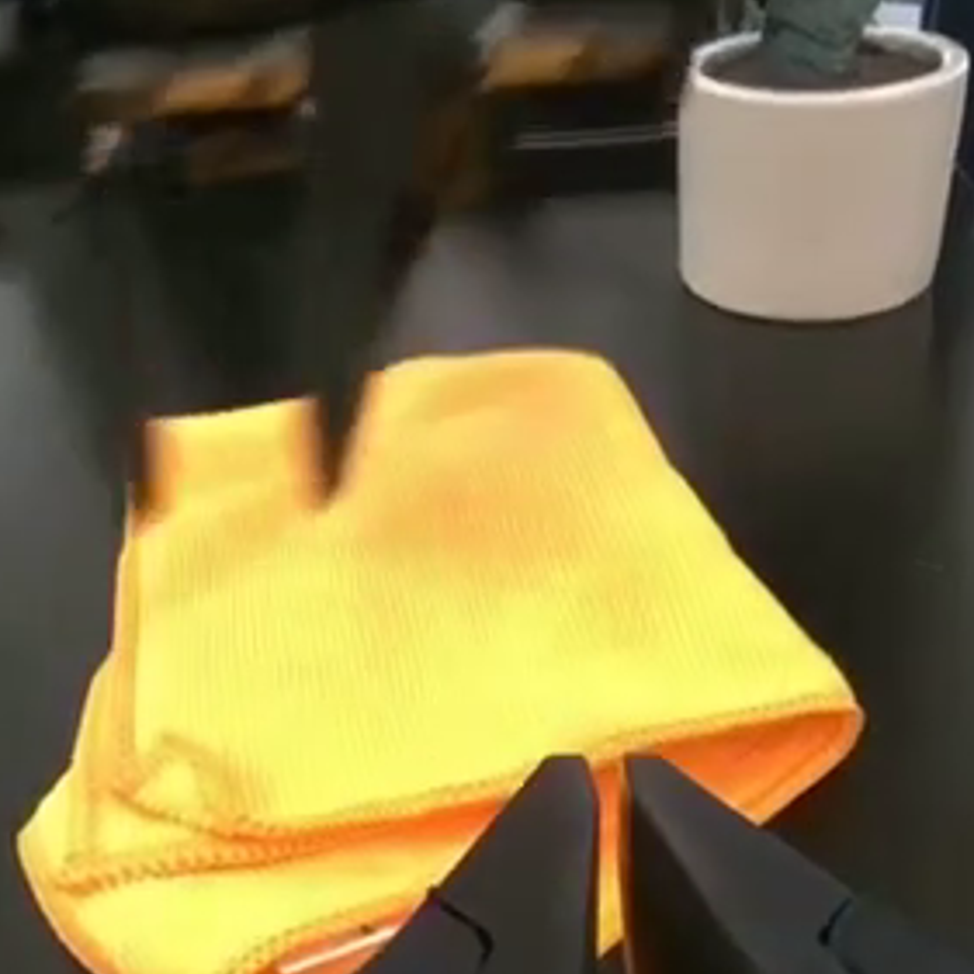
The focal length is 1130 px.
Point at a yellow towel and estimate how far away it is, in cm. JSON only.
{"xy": [469, 622], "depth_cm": 25.2}
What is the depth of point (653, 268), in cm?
43.7
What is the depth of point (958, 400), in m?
0.349
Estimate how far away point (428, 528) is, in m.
0.280
